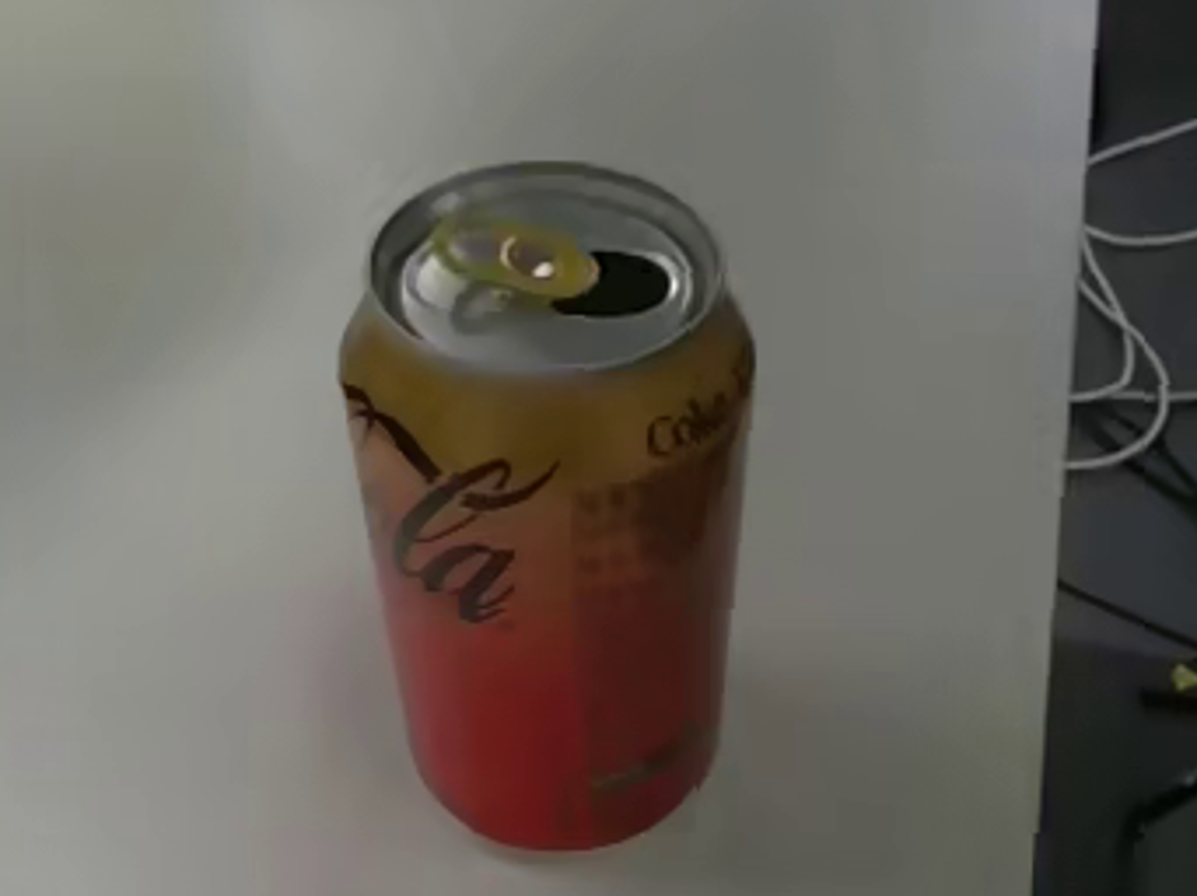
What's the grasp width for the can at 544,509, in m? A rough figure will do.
Probably around 0.06 m.
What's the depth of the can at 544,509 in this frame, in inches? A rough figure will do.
Roughly 8 in.
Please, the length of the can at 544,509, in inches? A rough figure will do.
close to 5 in
